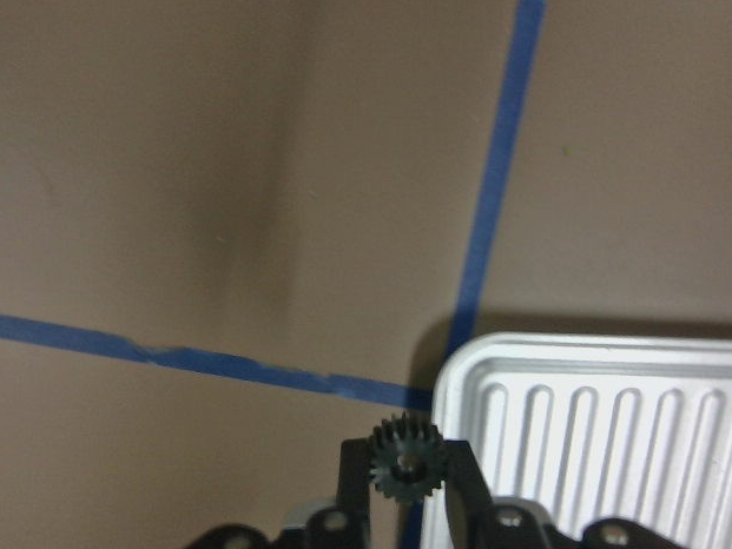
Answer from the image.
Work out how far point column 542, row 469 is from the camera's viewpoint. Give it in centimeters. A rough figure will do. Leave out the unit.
25

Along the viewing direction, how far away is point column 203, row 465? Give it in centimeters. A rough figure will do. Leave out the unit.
24

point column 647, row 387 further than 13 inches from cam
No.

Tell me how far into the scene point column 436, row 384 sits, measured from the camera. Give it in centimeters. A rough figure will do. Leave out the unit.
23

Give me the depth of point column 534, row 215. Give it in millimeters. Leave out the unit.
223

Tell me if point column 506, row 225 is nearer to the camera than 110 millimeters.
No.

